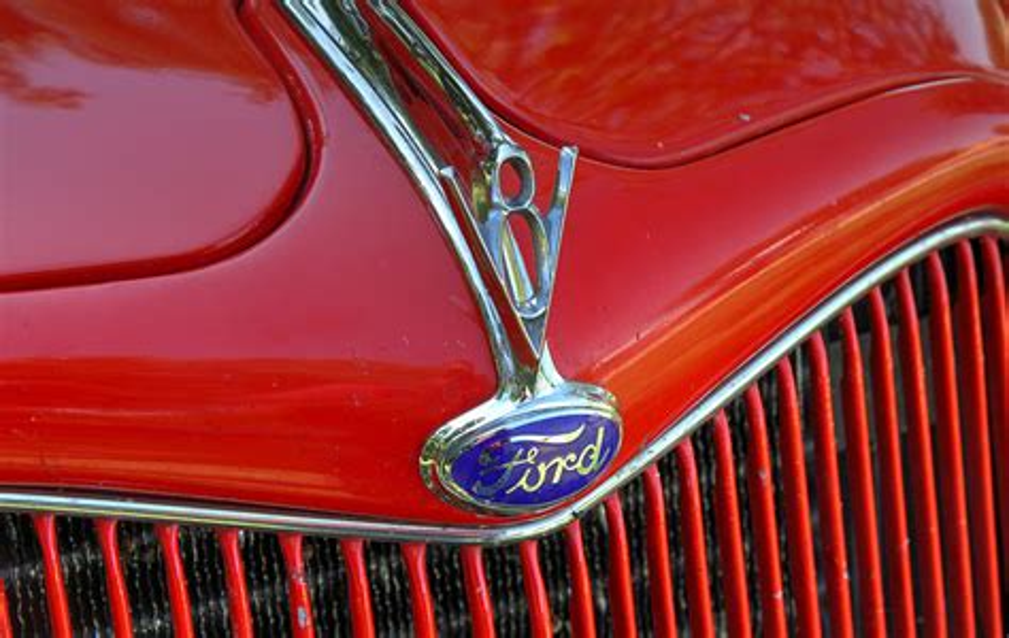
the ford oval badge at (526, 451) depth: 78.4 cm
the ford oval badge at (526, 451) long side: 7.0 cm
